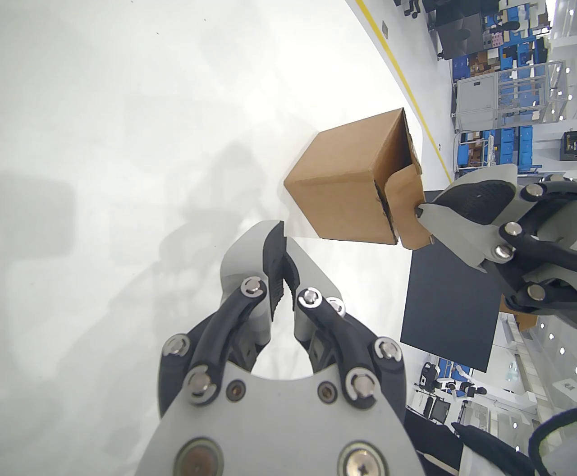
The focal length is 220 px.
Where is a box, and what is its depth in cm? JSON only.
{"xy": [355, 182], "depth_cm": 14.8}
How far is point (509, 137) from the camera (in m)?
4.904
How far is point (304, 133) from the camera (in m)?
0.206
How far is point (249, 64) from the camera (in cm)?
15.5
